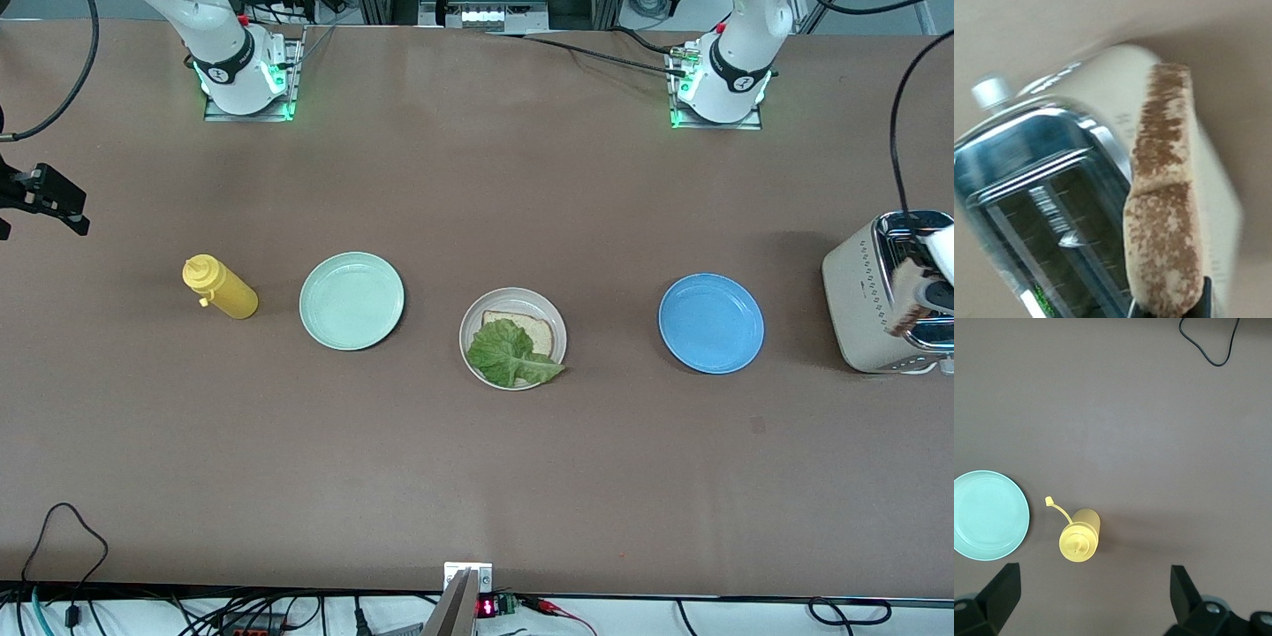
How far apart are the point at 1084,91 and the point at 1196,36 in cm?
16.4

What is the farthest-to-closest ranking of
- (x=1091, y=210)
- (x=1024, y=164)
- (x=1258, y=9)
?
(x=1258, y=9), (x=1091, y=210), (x=1024, y=164)

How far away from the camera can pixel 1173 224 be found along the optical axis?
0.453 ft

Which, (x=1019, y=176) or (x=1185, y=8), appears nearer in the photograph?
(x=1019, y=176)

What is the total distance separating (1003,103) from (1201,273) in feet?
1.055

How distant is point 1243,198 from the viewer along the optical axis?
554 mm

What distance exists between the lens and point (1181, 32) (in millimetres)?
493

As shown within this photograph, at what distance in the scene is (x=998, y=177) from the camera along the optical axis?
0.404 m

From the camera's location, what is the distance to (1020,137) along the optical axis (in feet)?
1.256

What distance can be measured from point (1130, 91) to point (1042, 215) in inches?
4.63

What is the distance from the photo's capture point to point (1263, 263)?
58.4cm

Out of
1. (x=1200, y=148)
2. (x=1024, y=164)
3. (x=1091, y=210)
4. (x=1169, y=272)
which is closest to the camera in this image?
(x=1169, y=272)

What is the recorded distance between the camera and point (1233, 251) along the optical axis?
1.600 ft

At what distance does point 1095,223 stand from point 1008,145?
0.093 m

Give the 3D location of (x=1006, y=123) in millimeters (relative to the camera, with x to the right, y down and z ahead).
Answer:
(-74, -26, 384)

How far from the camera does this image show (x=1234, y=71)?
1.620ft

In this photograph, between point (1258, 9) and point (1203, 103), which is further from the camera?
point (1203, 103)

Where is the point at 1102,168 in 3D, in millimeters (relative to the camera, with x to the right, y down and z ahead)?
(-6, 6, 373)

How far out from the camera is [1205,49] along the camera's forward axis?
0.494m

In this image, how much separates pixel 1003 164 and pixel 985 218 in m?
0.054

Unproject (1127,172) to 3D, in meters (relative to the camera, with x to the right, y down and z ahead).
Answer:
(0.011, 0.009, 0.371)

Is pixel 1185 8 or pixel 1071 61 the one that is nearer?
pixel 1185 8

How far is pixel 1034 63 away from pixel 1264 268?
13.61 inches
